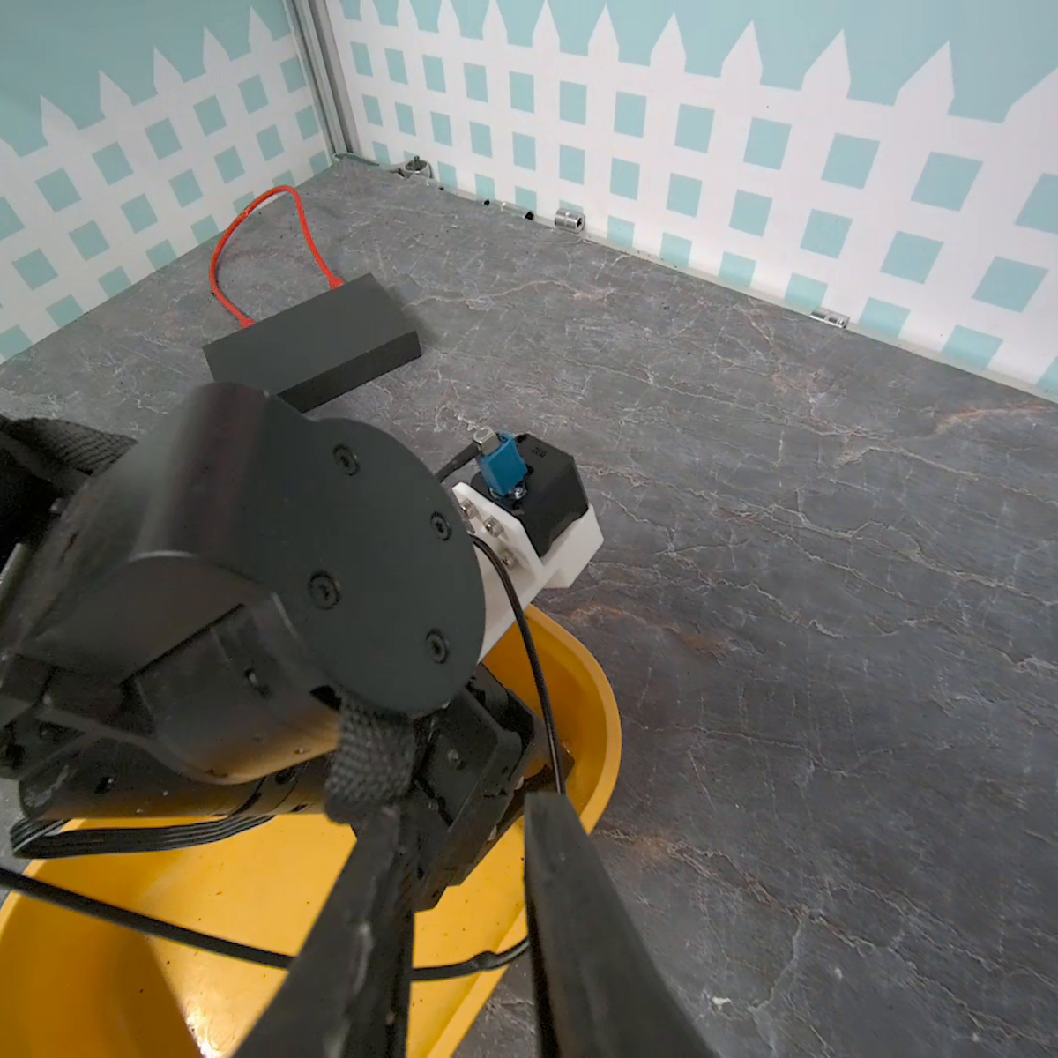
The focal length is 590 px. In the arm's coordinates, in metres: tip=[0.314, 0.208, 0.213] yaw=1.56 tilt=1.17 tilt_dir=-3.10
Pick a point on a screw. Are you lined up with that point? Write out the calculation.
Screw: pixel (321, 585)
Going straight down, the gripper lands at: (528, 976)
Error right in the image ~ -0.025 m
Error up in the image ~ 0.035 m
Image right, in the arm's axes = (cos(yaw), sin(yaw)) = (cos(1.56), sin(1.56)) = (0.011, 1.000)
Image up, in the arm's axes = (-sin(yaw), cos(yaw)) = (-1.000, 0.011)
Move = error right * image right + error up * image up = -0.025 * (0.011, 1.000) + 0.035 * (-1.000, 0.011) = (-0.035, -0.025) m
New position = tip + move = (0.314, 0.208) + (-0.035, -0.025) = (0.279, 0.183) m
Length of the move = sqrt((-0.035)**2 + (-0.025)**2) = 0.043 m
Lined up (within 0.02 m)? 0.043 >= 0.02, so no
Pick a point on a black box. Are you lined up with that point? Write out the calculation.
Black box: pixel (316, 350)
Going straight down, the gripper lands at: (528, 976)
Error right in the image ~ -0.152 m
Error up in the image ~ 0.380 m
Image right, in the arm's axes = (cos(yaw), sin(yaw)) = (cos(1.56), sin(1.56)) = (0.011, 1.000)
Image up, in the arm's axes = (-sin(yaw), cos(yaw)) = (-1.000, 0.011)
Move = error right * image right + error up * image up = -0.152 * (0.011, 1.000) + 0.380 * (-1.000, 0.011) = (-0.382, -0.148) m
New position = tip + move = (0.314, 0.208) + (-0.382, -0.148) = (-0.068, 0.060) m
Length of the move = sqrt((-0.382)**2 + (-0.148)**2) = 0.410 m
Lined up (within 0.02 m)? 0.410 >= 0.02, so no
